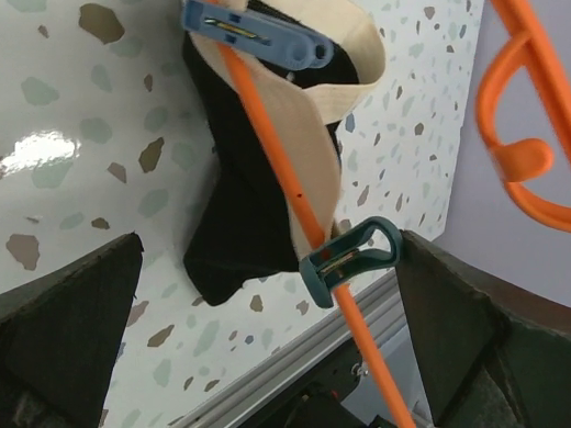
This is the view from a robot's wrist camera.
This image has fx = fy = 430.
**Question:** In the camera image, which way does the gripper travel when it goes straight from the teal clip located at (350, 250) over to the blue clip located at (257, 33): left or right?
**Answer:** left

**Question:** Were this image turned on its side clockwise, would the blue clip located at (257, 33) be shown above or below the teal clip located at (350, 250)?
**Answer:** above

